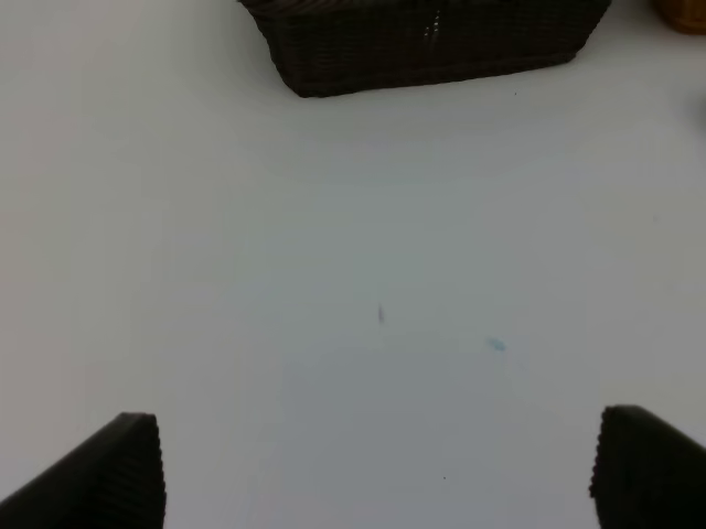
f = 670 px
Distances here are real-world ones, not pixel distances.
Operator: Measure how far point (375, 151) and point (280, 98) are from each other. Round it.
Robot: My estimate is 9 cm.
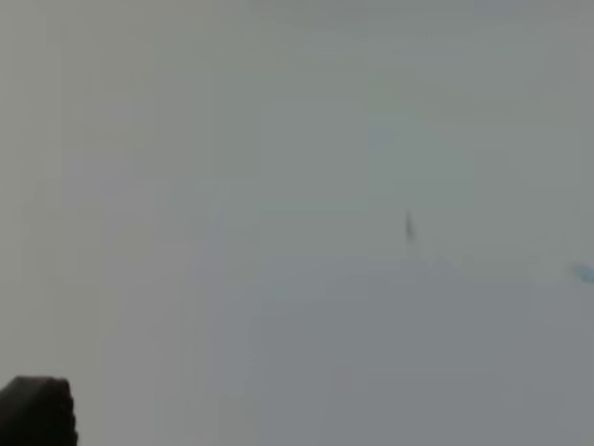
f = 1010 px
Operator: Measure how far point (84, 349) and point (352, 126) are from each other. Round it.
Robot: My estimate is 15 cm.
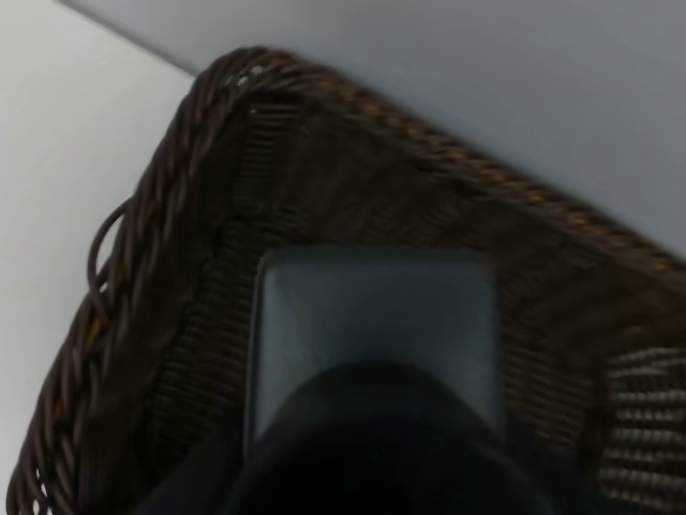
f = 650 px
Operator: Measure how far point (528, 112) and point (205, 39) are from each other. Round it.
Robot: My estimate is 17 cm.
